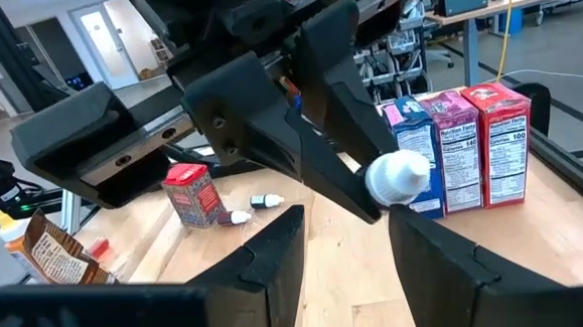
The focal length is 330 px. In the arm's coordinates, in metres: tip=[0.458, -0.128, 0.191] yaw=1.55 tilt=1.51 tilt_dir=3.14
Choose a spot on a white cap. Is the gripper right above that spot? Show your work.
White cap: at (399, 176)
Where the gripper would land: below the image
Error right in the image ≈ 0.019 m
Error up in the image ≈ -0.002 m
Image right, in the arm's axes = (cos(yaw), sin(yaw)) = (cos(1.55), sin(1.55)) = (0.021, 1.000)
Image up, in the arm's axes = (-sin(yaw), cos(yaw)) = (-1.000, 0.021)
Move = error right × image right + error up × image up = 0.019 × (0.021, 1.000) + (-0.002) × (-1.000, 0.021) = (0.002, 0.019) m
Target = tip + move = (0.458, -0.128) + (0.002, 0.019) = (0.460, -0.109) m
Distance to move = √(0.002² + 0.019²) = 0.019 m
Lined up (within 0.02 m)? 0.019 < 0.02, so yes
